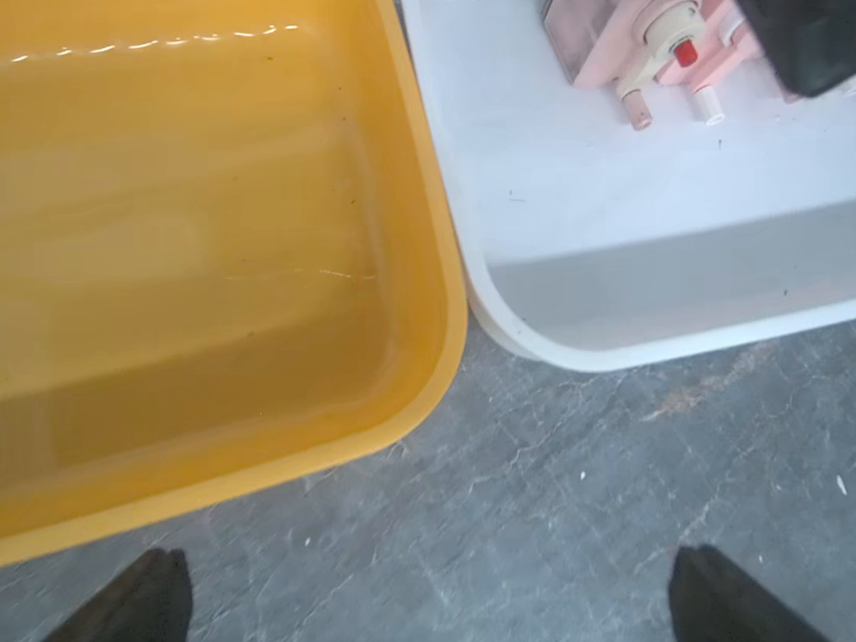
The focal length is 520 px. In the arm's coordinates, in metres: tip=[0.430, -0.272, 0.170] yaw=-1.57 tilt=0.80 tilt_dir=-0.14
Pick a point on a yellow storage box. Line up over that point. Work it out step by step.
Yellow storage box: pixel (25, 190)
Going straight down, the gripper lands at: (379, 501)
Error right in the image ≈ -0.182 m
Error up in the image ≈ 0.141 m
Image right, in the arm's axes = (cos(yaw), sin(yaw)) = (cos(-1.57), sin(-1.57)) = (0.001, -1.000)
Image up, in the arm's axes = (-sin(yaw), cos(yaw)) = (1.000, 0.001)
Move = error right × image right + error up × image up = -0.182 × (0.001, -1.000) + 0.141 × (1.000, 0.001) = (0.141, 0.182) m
Target = tip + move = (0.430, -0.272) + (0.141, 0.182) = (0.571, -0.090) m
Distance to move = √(0.141² + 0.182²) = 0.230 m
Lined up before the move (within 0.02 m)? 0.230 ≥ 0.02, so no
